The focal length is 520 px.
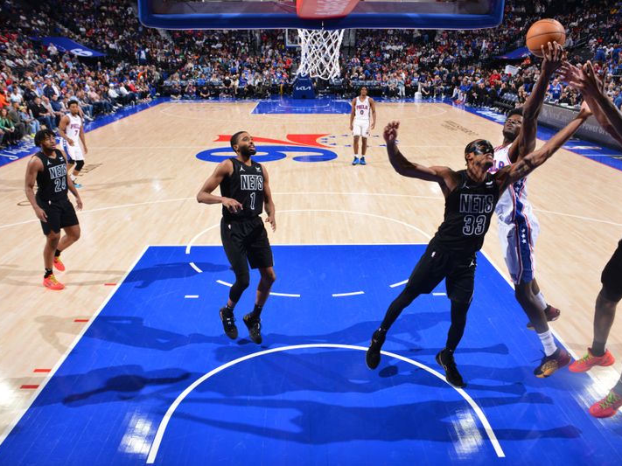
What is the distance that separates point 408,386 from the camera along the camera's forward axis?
3.97 meters

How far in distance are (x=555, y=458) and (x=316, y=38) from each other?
472 inches

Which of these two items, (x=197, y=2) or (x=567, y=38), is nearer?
(x=197, y=2)

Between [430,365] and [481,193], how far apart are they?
5.11 feet

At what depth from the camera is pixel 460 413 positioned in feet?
12.1

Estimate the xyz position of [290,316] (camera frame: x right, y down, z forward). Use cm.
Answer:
(-19, 81, 503)

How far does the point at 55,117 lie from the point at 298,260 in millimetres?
12294

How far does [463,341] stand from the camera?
4603mm

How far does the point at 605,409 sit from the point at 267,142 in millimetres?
11550

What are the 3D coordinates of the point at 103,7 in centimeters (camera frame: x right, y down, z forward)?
(-1245, -1356, 3137)

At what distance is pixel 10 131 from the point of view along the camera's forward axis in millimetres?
13029

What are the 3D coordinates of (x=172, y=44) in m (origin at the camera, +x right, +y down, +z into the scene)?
(-8.20, -11.21, 30.94)

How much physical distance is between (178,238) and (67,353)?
2910 millimetres

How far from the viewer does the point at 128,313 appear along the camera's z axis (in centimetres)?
512

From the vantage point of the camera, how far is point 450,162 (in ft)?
39.1

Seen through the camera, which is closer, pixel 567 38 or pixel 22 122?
pixel 22 122

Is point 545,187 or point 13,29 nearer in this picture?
point 545,187

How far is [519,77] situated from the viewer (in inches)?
883

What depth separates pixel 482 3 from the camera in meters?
6.32

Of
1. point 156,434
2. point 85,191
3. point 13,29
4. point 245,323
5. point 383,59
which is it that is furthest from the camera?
point 383,59

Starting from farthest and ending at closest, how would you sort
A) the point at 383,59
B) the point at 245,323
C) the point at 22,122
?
1. the point at 383,59
2. the point at 22,122
3. the point at 245,323

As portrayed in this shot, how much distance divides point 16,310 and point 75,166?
16.6 feet

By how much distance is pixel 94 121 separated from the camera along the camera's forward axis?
18131 millimetres
